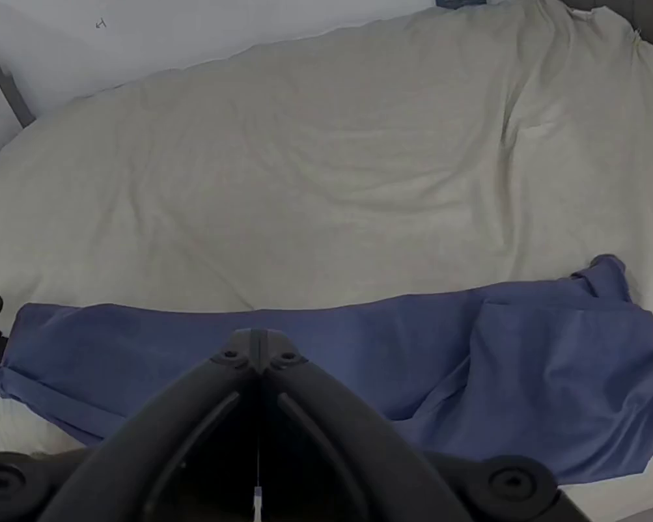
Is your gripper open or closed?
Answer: The gripper looks closed, with its fingers meeting at the tips.
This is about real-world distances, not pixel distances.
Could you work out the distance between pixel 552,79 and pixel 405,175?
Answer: 33.2 cm
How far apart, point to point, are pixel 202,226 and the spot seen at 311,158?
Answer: 17.9 cm
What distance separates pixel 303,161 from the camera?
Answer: 50.3 cm
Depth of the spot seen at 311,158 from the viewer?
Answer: 50.4 cm
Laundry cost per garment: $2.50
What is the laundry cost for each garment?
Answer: $2.50 per garment
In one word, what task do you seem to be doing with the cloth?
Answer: folding
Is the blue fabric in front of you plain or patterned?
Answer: plain, solid blue
